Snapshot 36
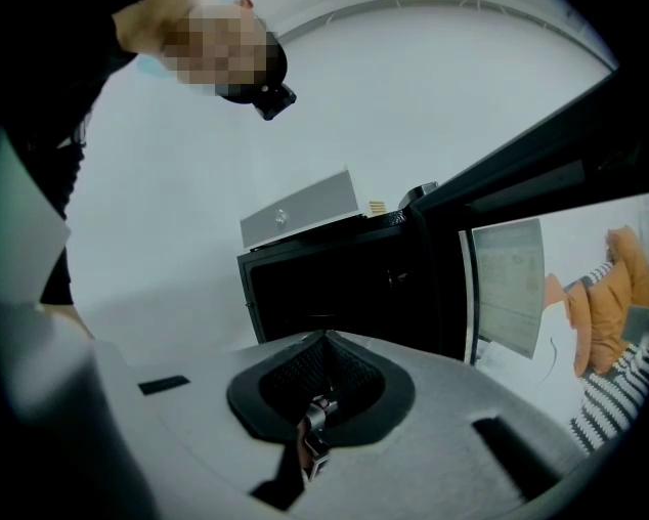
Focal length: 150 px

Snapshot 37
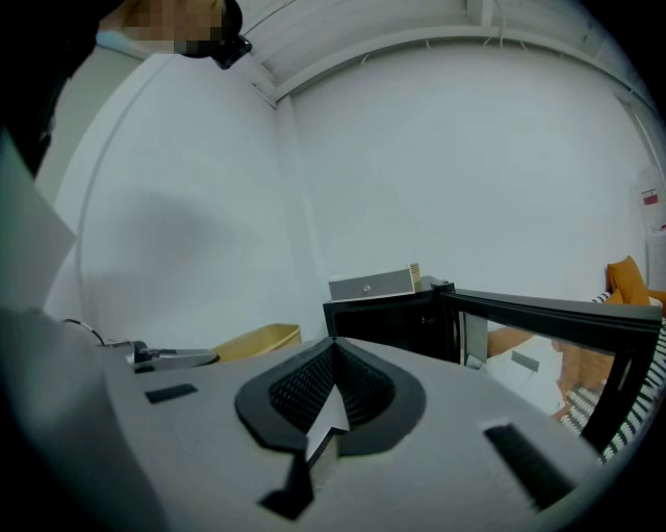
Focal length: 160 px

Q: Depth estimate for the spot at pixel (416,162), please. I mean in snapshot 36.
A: 434 mm
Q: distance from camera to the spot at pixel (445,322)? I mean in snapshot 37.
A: 308 mm
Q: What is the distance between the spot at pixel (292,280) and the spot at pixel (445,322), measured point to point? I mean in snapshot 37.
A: 733 mm
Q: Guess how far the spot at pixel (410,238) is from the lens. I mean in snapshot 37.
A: 676 mm
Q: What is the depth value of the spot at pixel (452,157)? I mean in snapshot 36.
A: 378 mm
